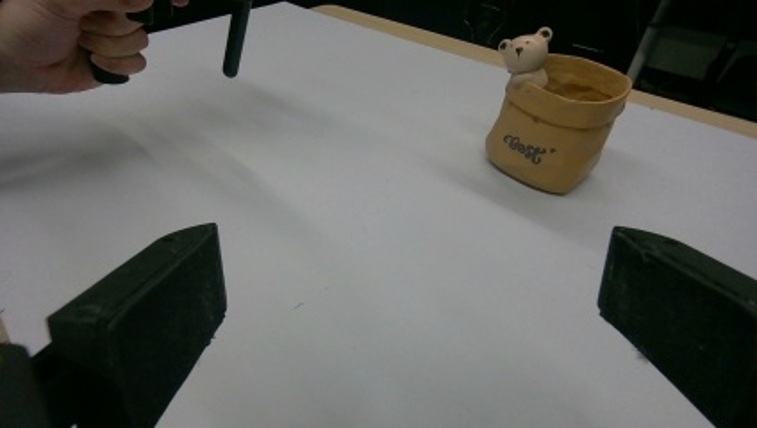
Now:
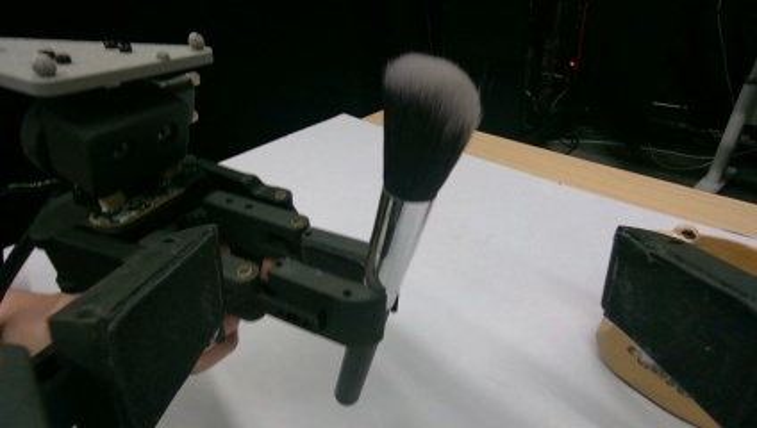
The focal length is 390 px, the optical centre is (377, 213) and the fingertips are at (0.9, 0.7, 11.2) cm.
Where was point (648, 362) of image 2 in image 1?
[518, 146]
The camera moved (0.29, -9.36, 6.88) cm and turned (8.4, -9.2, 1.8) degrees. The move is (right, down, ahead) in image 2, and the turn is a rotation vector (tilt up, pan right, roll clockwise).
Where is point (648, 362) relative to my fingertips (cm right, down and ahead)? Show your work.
In image 1: (518, 146)
Lens distortion: small
Without the rotation = (518, 146) rotated by (-8.4, 9.2, -1.8) degrees = (589, 195)
Disparity in y = 195 − 362 = -167 px
Pixels from centre = 195 − 213 = -18 px
Depth = (focal length × move down − pixels from centre × move ahead) ÷ disparity = (390 × (-9.36) − (-18) × 6.88) ÷ (-167) = (-3650.4 − (-123.84)) ÷ (-167) = -3526.56 ÷ (-167) = 21.1 cm
Right of the camera ≈ 14.9 cm
Down from the camera ≈ 8.2 cm
Offset = (right, down, depth) − fingertips = (14.9, 8.2, 21.1) − (0.9, 0.7, 11.2) = (14.0, 7.5, 9.9) cm
Between the fingers? no
